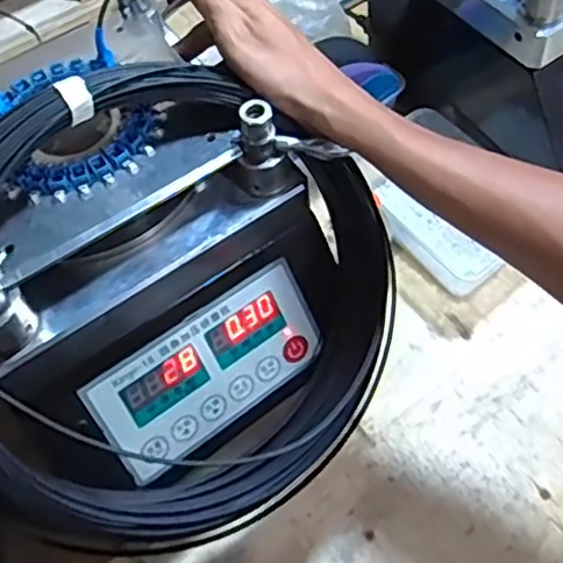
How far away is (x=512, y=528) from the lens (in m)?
0.583

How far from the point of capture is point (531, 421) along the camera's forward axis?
0.619 m

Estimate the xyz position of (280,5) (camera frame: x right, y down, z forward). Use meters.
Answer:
(-0.001, -0.288, 0.698)

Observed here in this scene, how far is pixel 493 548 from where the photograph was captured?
0.579 meters

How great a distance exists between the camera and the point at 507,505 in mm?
590

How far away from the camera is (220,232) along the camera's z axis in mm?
451

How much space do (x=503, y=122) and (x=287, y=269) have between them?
27.9 cm

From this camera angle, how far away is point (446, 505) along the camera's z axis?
595 millimetres

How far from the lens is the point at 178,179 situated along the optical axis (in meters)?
0.430

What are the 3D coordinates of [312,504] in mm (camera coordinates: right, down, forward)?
(28, 167, 607)

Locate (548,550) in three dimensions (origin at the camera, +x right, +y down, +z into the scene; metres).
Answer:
(0.205, 0.197, 0.576)

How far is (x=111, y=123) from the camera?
45.5 cm

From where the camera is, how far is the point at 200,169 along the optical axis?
43.1 cm
